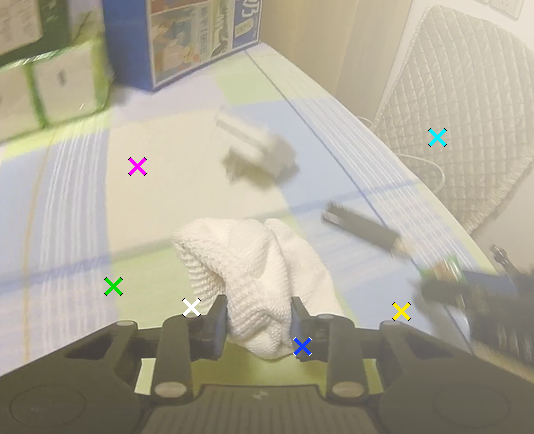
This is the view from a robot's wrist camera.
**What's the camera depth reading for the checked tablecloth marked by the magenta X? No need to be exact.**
26 cm

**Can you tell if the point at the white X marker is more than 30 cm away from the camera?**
no

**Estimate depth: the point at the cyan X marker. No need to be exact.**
65 cm

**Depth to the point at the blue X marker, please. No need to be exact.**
10 cm

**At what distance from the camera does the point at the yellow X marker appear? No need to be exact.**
20 cm

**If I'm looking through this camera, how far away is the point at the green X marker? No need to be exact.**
19 cm

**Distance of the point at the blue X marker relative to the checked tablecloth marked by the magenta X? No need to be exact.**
23 cm

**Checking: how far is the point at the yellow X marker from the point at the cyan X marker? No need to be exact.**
62 cm

